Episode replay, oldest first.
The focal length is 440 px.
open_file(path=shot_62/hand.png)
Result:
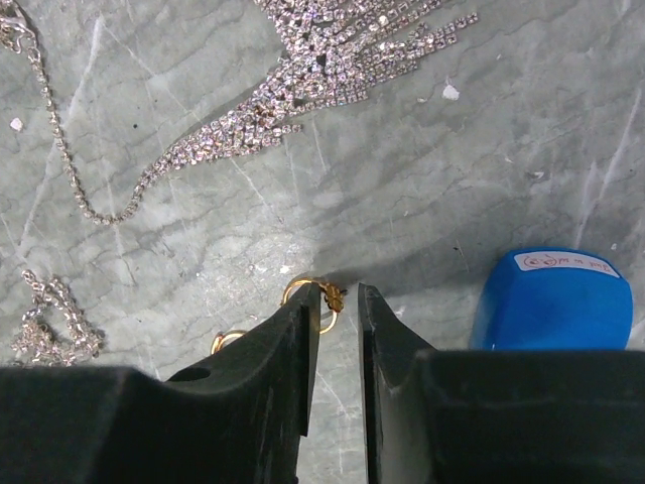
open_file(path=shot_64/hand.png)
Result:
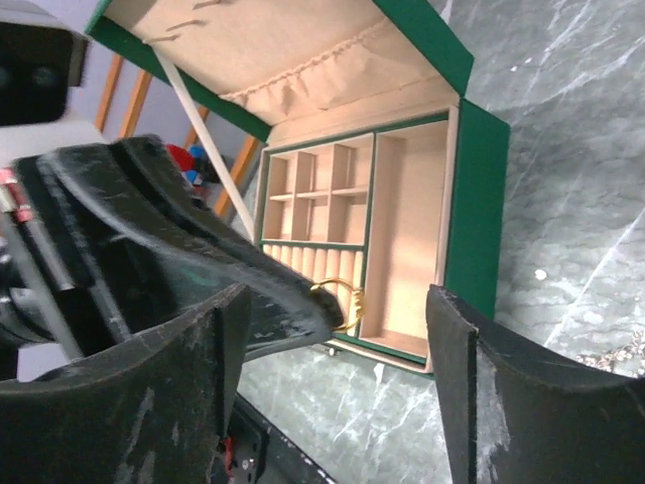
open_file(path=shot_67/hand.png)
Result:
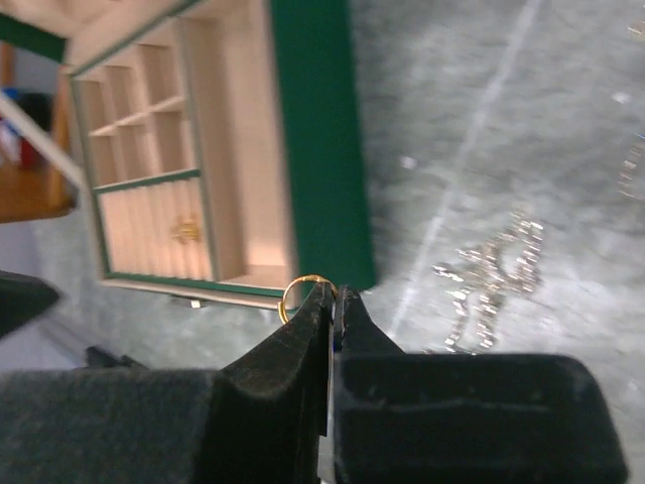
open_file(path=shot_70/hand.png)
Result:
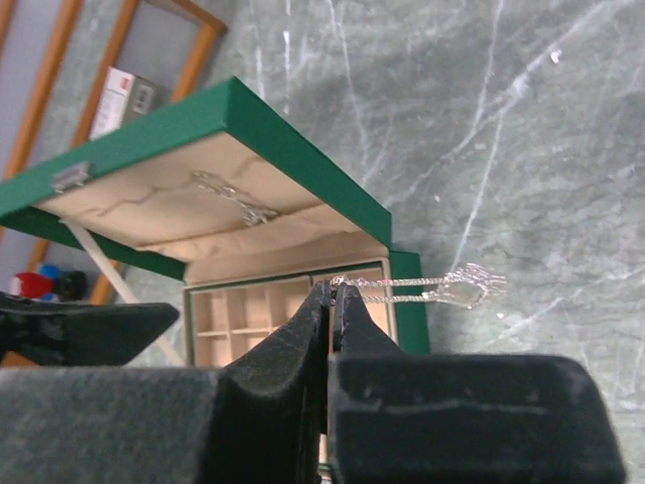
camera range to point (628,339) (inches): 11.2
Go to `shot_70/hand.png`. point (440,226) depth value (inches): 14.3
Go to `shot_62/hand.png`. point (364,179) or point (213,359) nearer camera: point (213,359)
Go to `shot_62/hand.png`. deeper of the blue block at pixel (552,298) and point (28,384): blue block at pixel (552,298)
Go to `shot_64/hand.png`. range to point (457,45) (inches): 10.0
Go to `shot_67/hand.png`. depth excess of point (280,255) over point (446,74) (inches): 1.6
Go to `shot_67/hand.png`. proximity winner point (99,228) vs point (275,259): point (275,259)
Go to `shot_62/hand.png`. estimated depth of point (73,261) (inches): 6.5
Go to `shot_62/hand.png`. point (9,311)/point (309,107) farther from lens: point (9,311)
